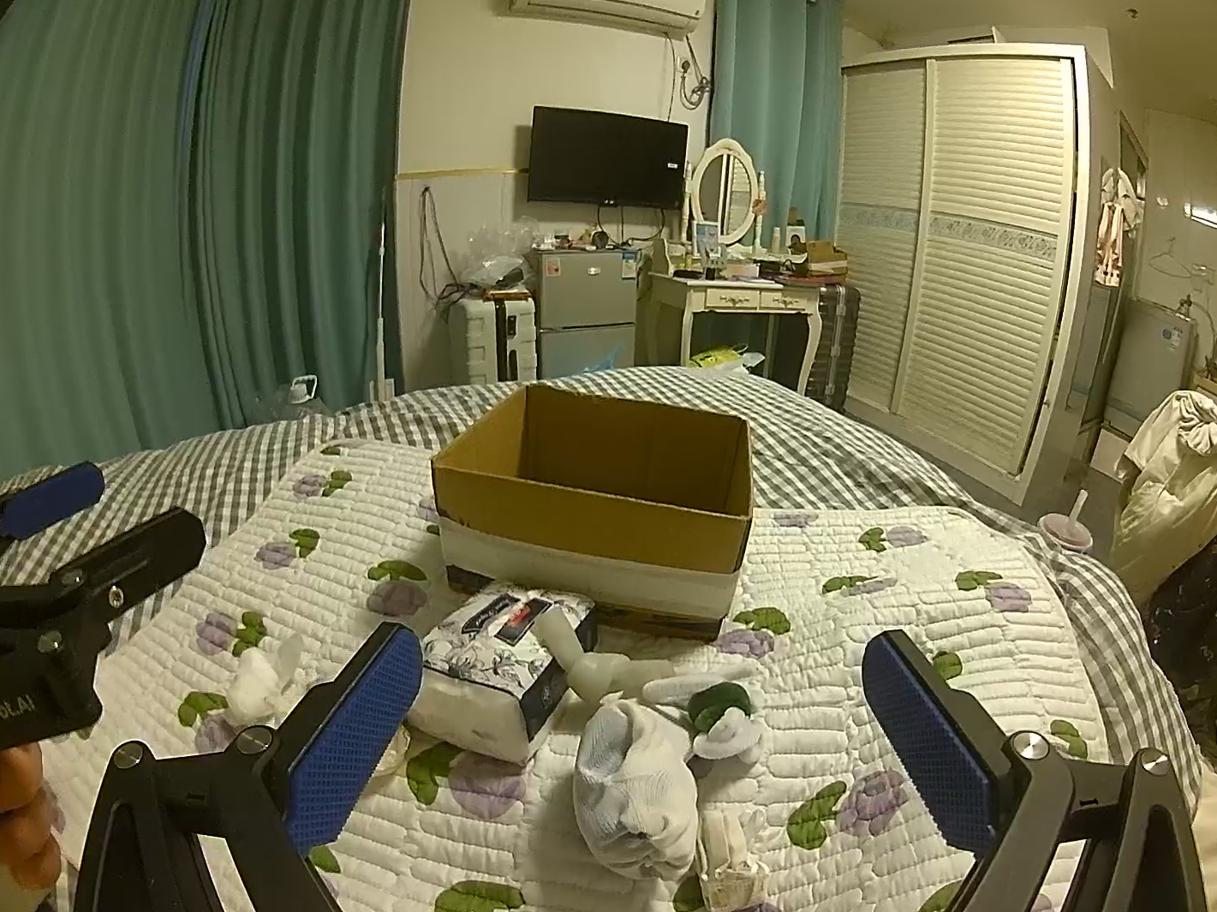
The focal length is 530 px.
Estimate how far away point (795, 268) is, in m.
2.290
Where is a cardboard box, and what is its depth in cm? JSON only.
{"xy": [614, 501], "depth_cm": 32.8}
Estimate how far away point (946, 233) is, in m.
1.976
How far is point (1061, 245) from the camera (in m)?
1.467
